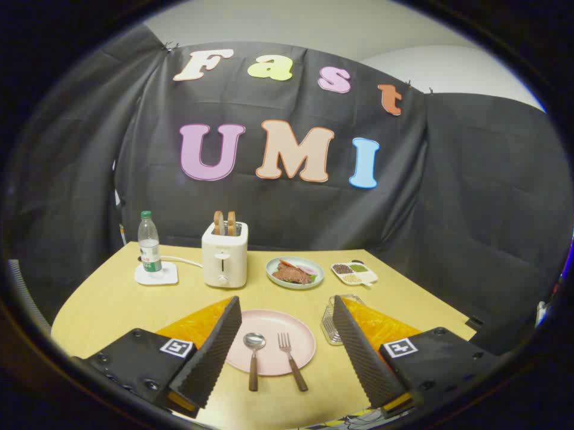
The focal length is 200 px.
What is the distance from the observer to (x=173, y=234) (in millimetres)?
800

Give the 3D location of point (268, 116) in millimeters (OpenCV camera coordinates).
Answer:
(-91, -525, 796)

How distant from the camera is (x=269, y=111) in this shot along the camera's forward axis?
0.794 m

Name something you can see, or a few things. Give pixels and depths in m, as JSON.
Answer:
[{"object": "pink plate", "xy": [299, 334], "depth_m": 0.337}]

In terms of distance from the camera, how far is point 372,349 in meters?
0.065

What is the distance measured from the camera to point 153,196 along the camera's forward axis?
0.748 m

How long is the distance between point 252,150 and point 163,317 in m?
0.781

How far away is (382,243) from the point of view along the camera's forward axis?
108.2 centimetres

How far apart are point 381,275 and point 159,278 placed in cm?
80.9

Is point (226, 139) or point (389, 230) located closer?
point (226, 139)

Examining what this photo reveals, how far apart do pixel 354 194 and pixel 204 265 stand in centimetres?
80.5

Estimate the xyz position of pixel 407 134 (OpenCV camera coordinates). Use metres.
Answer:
(0.758, -0.602, 0.978)

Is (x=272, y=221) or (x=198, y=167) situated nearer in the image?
(x=198, y=167)

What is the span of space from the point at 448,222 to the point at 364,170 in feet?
2.063

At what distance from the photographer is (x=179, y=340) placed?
2.52 inches

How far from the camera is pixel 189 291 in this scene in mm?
443

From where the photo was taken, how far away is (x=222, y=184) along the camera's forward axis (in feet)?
2.680

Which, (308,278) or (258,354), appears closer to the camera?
(258,354)
